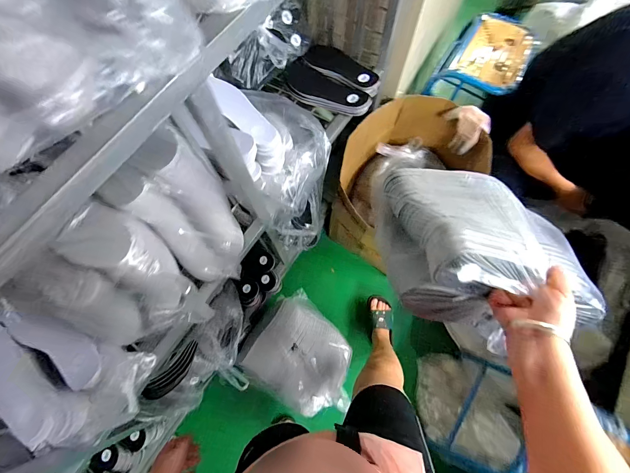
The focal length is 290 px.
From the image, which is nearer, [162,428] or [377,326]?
[162,428]

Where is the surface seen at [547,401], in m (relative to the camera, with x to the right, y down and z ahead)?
(0.227, 0.161, 0.287)

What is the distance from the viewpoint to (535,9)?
127.9 centimetres

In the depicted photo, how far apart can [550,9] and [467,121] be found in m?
0.830

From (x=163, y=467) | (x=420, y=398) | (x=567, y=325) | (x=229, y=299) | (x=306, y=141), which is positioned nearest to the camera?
(x=567, y=325)

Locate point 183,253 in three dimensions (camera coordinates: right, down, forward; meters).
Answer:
(-0.231, 0.030, 0.515)

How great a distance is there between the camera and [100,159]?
0.248 meters

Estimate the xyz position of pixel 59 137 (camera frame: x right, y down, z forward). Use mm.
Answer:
(-219, -84, 251)

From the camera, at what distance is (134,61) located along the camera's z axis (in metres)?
0.231

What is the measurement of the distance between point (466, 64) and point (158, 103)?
1.010m

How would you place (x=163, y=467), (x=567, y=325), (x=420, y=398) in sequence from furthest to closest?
(x=420, y=398) → (x=163, y=467) → (x=567, y=325)

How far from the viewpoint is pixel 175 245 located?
49.5cm

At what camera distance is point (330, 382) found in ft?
2.852

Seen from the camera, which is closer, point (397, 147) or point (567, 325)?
point (567, 325)

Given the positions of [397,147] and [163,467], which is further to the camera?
[397,147]

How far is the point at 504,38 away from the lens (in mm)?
972

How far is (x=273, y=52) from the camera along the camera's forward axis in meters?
0.723

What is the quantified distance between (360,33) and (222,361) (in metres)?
0.957

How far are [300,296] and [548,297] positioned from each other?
762mm

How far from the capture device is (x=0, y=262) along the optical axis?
0.739 ft

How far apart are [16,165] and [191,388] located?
73.9 cm

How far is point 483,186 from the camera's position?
50.1 centimetres

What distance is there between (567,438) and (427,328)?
93.6cm
